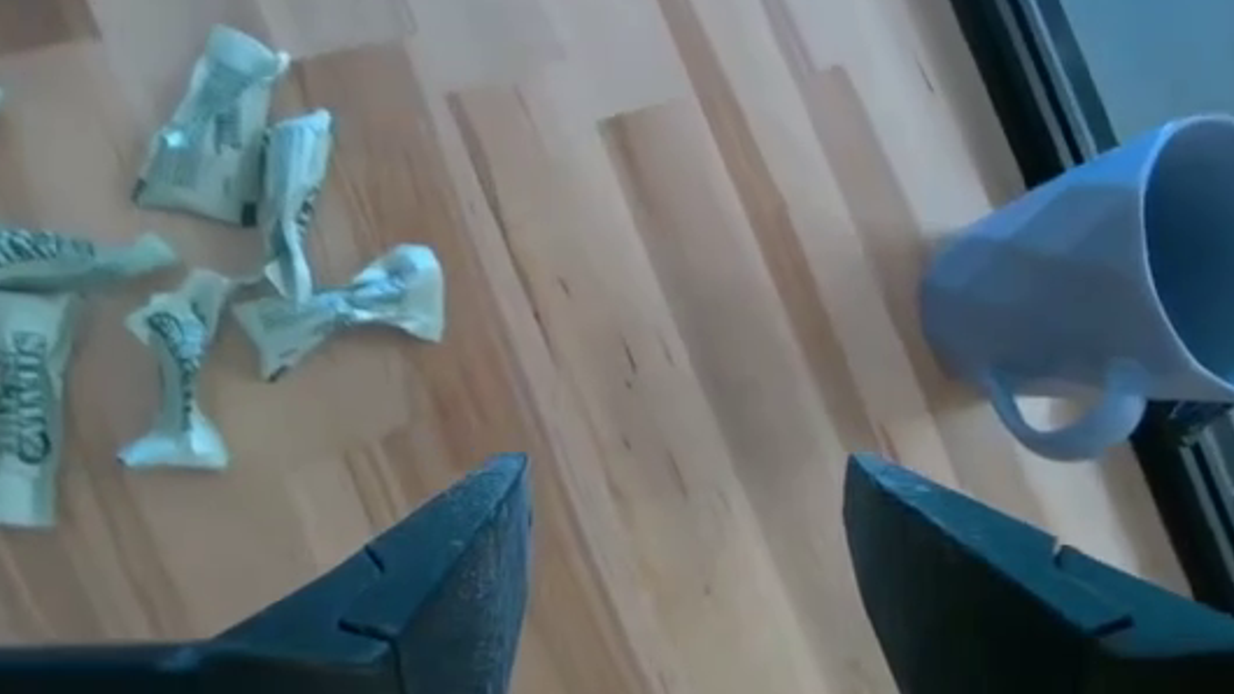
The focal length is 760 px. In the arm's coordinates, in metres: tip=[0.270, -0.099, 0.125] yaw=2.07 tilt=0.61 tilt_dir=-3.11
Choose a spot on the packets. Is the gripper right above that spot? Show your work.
Packets: pixel (31, 373)
Going straight down, the gripper lands at: (520, 485)
Error right in the image ≈ -0.130 m
Error up in the image ≈ 0.027 m
Image right, in the arm's axes = (cos(yaw), sin(yaw)) = (cos(2.07), sin(2.07)) = (-0.479, 0.878)
Image up, in the arm's axes = (-sin(yaw), cos(yaw)) = (-0.878, -0.479)
Move = error right × image right + error up × image up = -0.130 × (-0.479, 0.878) + 0.027 × (-0.878, -0.479) = (0.039, -0.127) m
New position = tip + move = (0.270, -0.099) + (0.039, -0.127) = (0.309, -0.226) m
Length of the move = √(0.039² + (-0.127)²) = 0.133 m
Lined up (within 0.02 m)? 0.133 ≥ 0.02, so no
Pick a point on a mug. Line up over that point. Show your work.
Mug: pixel (1139, 280)
Going straight down, the gripper lands at: (520, 485)
Error right in the image ≈ 0.159 m
Error up in the image ≈ 0.057 m
Image right, in the arm's axes = (cos(yaw), sin(yaw)) = (cos(2.07), sin(2.07)) = (-0.479, 0.878)
Image up, in the arm's axes = (-sin(yaw), cos(yaw)) = (-0.878, -0.479)
Move = error right × image right + error up × image up = 0.159 × (-0.479, 0.878) + 0.057 × (-0.878, -0.479) = (-0.126, 0.112) m
New position = tip + move = (0.270, -0.099) + (-0.126, 0.112) = (0.144, 0.013) m
Length of the move = √((-0.126)² + 0.112²) = 0.169 m
Lined up before moving (within 0.02 m)? 0.169 ≥ 0.02, so no
